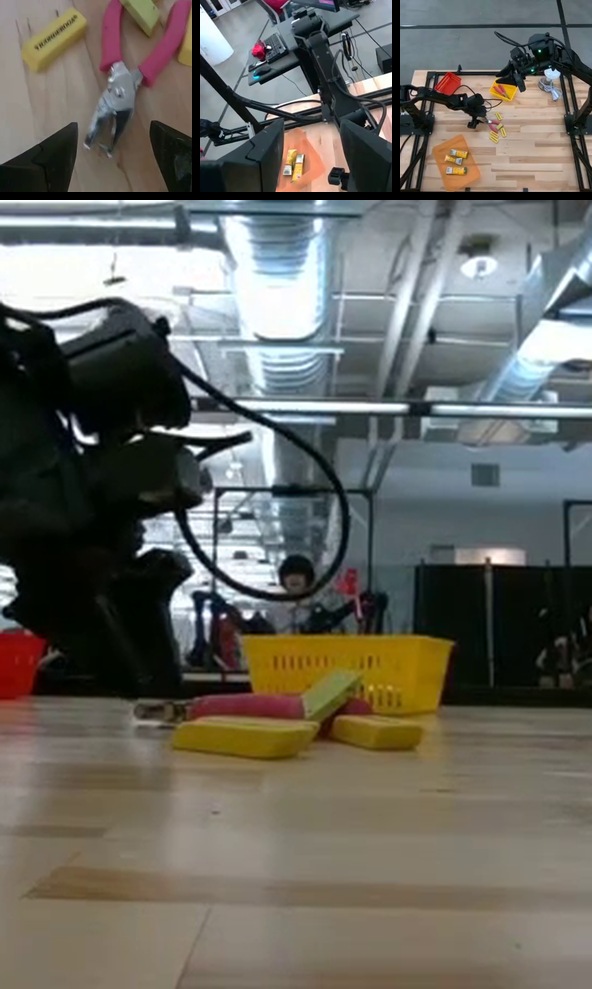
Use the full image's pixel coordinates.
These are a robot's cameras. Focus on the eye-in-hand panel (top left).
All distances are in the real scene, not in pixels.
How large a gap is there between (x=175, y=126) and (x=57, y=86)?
95 millimetres

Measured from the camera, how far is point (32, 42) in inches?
5.54

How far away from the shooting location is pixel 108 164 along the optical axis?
0.12 meters

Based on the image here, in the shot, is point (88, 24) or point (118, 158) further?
point (88, 24)

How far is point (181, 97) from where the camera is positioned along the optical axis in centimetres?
13.1

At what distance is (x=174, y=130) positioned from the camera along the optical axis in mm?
89

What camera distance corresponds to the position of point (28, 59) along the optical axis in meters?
0.14

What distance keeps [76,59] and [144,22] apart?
0.06 m

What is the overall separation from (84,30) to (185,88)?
0.10 m

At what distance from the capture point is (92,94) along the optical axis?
0.14 metres

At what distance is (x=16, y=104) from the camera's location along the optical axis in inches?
5.41

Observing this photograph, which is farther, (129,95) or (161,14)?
(161,14)

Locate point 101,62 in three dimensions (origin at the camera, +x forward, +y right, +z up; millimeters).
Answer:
(134, 4, 26)

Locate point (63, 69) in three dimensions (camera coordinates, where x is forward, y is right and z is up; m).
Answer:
(0.143, -0.026, 0.022)

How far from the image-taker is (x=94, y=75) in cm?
14.0
